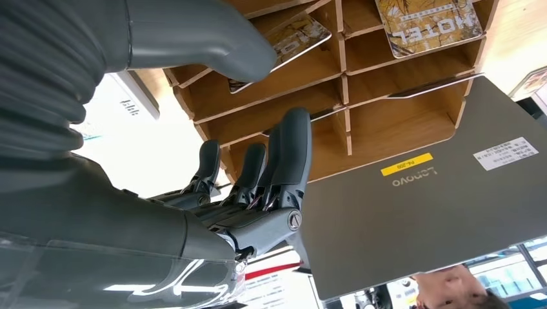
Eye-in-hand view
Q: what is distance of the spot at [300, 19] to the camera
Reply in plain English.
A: The scene depth at the spot at [300, 19] is 5.7 inches.
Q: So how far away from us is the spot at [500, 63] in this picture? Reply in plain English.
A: The camera is separated from the spot at [500, 63] by 16.7 inches.
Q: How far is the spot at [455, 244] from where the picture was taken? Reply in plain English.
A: In this image, the depth of the spot at [455, 244] is roughly 12.6 inches.
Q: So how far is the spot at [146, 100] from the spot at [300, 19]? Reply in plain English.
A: The distance separating the spot at [146, 100] and the spot at [300, 19] is roughly 7.0 inches.
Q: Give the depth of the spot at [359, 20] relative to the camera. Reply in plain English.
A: The range from the camera to the spot at [359, 20] is 6.3 inches.
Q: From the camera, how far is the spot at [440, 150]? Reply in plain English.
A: By my estimate, the spot at [440, 150] is 15.2 inches from the camera.
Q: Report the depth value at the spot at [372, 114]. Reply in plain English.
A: The z-distance from the camera to the spot at [372, 114] is 9.6 inches.
